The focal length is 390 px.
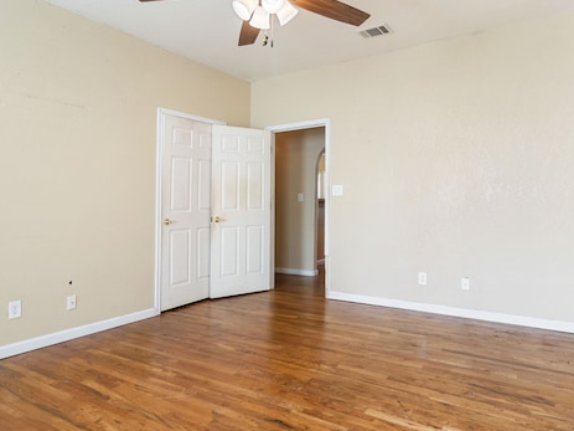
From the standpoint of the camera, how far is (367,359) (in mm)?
2702

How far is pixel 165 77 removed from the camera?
13.2 ft

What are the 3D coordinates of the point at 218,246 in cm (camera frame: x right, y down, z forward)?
(-82, 38, 460)

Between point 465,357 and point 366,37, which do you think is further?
point 366,37

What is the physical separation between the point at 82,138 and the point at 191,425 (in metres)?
2.55

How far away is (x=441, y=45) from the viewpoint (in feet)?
13.0

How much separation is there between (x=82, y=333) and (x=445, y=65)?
421 centimetres

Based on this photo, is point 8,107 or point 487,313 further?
point 487,313

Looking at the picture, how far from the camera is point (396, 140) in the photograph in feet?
13.8

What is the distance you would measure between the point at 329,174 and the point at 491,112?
5.73 ft

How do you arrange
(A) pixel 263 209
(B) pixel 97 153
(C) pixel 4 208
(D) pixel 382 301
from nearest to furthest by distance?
(C) pixel 4 208 < (B) pixel 97 153 < (D) pixel 382 301 < (A) pixel 263 209

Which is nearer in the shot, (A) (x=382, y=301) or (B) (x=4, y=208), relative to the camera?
(B) (x=4, y=208)

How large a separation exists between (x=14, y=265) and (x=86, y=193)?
0.80 m

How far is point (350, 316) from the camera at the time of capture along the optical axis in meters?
3.84

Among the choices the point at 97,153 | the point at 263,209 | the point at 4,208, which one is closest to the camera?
the point at 4,208

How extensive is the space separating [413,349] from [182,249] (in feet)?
8.44

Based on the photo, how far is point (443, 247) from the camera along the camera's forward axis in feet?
12.9

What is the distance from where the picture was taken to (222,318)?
3.75m

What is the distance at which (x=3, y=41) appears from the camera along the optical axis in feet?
9.19

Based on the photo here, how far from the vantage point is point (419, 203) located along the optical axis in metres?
4.06

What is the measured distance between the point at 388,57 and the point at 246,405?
12.2 feet

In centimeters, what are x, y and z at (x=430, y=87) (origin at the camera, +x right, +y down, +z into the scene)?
(145, -129, 401)

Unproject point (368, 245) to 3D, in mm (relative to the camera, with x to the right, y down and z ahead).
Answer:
(913, 340, 4346)
